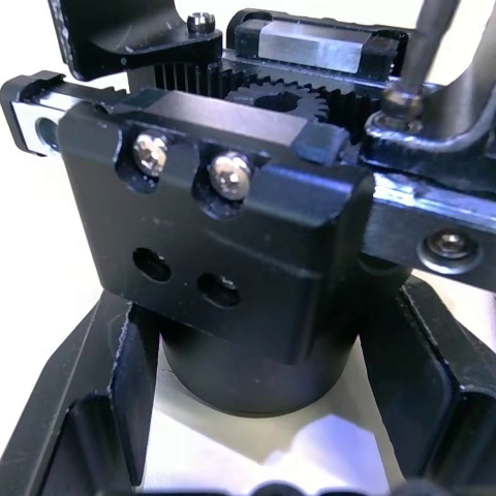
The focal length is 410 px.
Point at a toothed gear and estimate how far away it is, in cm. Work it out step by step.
Pixel: (291, 98)
Edges: (240, 87), (328, 106)
Apparent size = sqrt((328 - 240)^2 + (106 - 87)^2) = 90 px
True size: about 1.6 cm
Depth = focal length * true size / apparent size = 410 * 1.6 / 90 = 7.3 cm
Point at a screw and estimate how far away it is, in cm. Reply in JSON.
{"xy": [229, 173], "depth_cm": 5.3}
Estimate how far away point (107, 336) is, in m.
0.07
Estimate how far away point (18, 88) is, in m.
0.07
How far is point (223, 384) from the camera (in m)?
0.08
